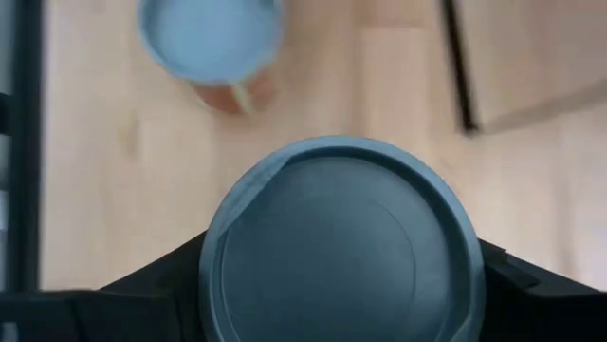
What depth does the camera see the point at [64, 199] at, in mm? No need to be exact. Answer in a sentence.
From the viewpoint of this photo, the point at [64, 199] is 182 millimeters away.
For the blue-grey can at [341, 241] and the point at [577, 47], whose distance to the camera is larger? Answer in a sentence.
Of the two, the blue-grey can at [341, 241] and the point at [577, 47], the farther is the point at [577, 47].
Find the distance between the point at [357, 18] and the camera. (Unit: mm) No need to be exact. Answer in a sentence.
The camera is separated from the point at [357, 18] by 203 millimeters.
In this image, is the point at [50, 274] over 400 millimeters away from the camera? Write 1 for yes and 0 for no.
0
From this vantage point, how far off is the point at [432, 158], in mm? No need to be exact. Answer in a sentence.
Relative to the camera, the point at [432, 158] sits at a depth of 198 millimeters.
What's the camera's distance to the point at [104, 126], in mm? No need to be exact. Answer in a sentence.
The z-distance from the camera to the point at [104, 126] is 187 millimeters.
